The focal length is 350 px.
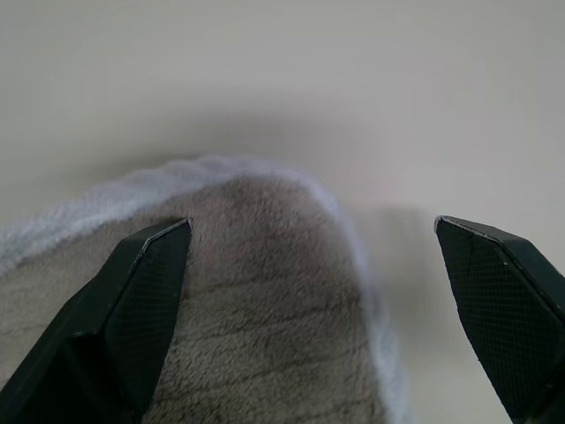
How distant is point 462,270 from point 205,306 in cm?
6.7

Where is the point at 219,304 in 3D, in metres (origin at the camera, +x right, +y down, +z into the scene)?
(-0.016, 0.026, 0.097)

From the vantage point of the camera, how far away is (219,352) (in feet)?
0.297

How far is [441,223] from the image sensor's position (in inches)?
3.68

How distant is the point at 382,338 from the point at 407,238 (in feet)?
0.110

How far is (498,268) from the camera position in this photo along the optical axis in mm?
71

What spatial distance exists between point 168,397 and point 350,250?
0.207ft

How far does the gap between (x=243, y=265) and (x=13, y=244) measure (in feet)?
0.219

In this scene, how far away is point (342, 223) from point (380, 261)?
0.053 ft

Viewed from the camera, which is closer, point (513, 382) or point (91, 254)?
point (513, 382)

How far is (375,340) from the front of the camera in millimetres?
93

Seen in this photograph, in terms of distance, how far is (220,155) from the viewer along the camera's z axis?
0.117 meters

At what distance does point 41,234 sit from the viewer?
0.333 feet

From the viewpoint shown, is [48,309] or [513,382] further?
[48,309]

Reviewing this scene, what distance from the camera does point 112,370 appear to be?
5.9cm

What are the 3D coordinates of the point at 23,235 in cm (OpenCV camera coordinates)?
(-7.5, 0.7, 10.1)

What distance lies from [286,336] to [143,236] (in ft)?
0.149

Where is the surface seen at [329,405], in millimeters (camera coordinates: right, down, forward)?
(13, 49, 86)

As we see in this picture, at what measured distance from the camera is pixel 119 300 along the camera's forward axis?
2.37 inches

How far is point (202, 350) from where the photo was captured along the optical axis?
91 mm

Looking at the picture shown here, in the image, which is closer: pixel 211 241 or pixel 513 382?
pixel 513 382
